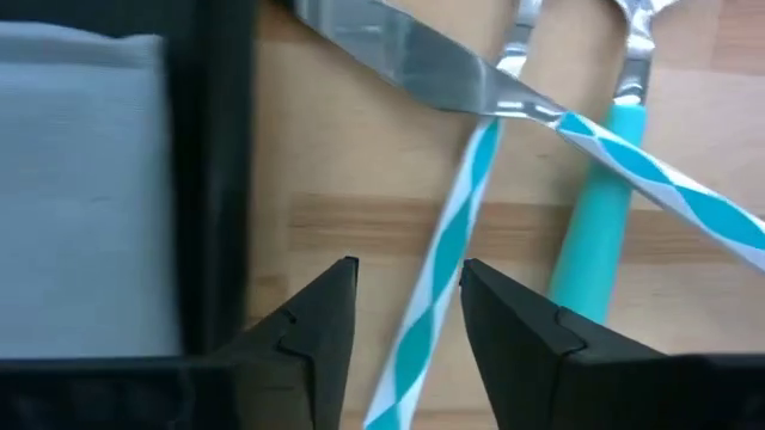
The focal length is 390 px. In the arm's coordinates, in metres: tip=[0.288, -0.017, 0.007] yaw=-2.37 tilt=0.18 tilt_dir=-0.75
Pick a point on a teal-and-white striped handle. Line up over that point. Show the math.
Teal-and-white striped handle: at (452, 244)
Going straight down, the gripper lands at: (412, 259)
Offset right in the image ~ 0.013 m
Offset up in the image ~ 0.007 m
Image right, in the arm's axes = (cos(yaw), sin(yaw)) = (cos(-2.37), sin(-2.37)) = (-0.717, -0.697)
Image up, in the arm's axes = (-sin(yaw), cos(yaw)) = (0.697, -0.717)
Move = offset right * image right + offset up * image up = 0.013 * (-0.717, -0.697) + 0.007 * (0.697, -0.717) = (-0.004, -0.014) m
Target = tip + move = (0.288, -0.017) + (-0.004, -0.014) = (0.284, -0.031) m
Length of the move = sqrt((-0.004)**2 + (-0.014)**2) = 0.015 m
Lined up already (within 0.02 m)? 0.015 < 0.02, so yes
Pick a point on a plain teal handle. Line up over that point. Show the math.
Plain teal handle: at (593, 239)
Going straight down, the gripper lands at: (412, 259)
Offset right in the image ~ 0.051 m
Offset up in the image ~ 0.011 m
Image right, in the arm's axes = (cos(yaw), sin(yaw)) = (cos(-2.37), sin(-2.37)) = (-0.717, -0.697)
Image up, in the arm's axes = (-sin(yaw), cos(yaw)) = (0.697, -0.717)
Move = offset right * image right + offset up * image up = 0.051 * (-0.717, -0.697) + 0.011 * (0.697, -0.717) = (-0.029, -0.043) m
Target = tip + move = (0.288, -0.017) + (-0.029, -0.043) = (0.259, -0.060) m
Length of the move = sqrt((-0.029)**2 + (-0.043)**2) = 0.052 m
Lined up already (within 0.02 m)? 0.052 >= 0.02, so no
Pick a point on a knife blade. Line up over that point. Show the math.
Knife blade: at (395, 48)
Going straight down, the gripper lands at: (412, 259)
Offset right in the image ~ -0.006 m
Offset up in the image ~ 0.066 m
Image right, in the arm's axes = (cos(yaw), sin(yaw)) = (cos(-2.37), sin(-2.37)) = (-0.717, -0.697)
Image up, in the arm's axes = (-sin(yaw), cos(yaw)) = (0.697, -0.717)
Move = offset right * image right + offset up * image up = -0.006 * (-0.717, -0.697) + 0.066 * (0.697, -0.717) = (0.050, -0.043) m
Target = tip + move = (0.288, -0.017) + (0.050, -0.043) = (0.338, -0.060) m
Length of the move = sqrt(0.050**2 + (-0.043)**2) = 0.066 m
Lined up already (within 0.02 m)? 0.066 >= 0.02, so no
